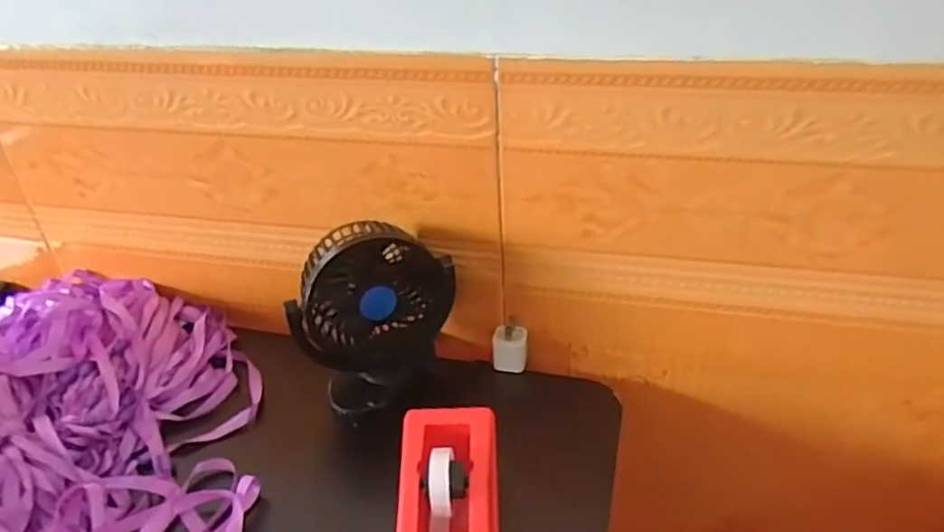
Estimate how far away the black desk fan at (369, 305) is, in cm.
52.1
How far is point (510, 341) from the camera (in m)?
0.549
